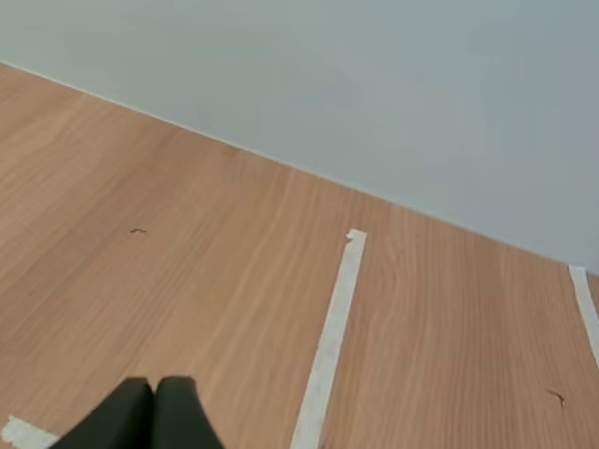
| d(the spot at (557,173), the spot at (583,108)) (millimeters) | 48 |
| further back: the spot at (557,173) or the spot at (364,365) | spot at (557,173) |
| greater camera distance (the spot at (236,5), the spot at (27,269)) | spot at (236,5) |
| distance from camera to the spot at (479,199) (millimeters) | 469 |
| the spot at (171,52) range from camera (millimeters) | 459 |
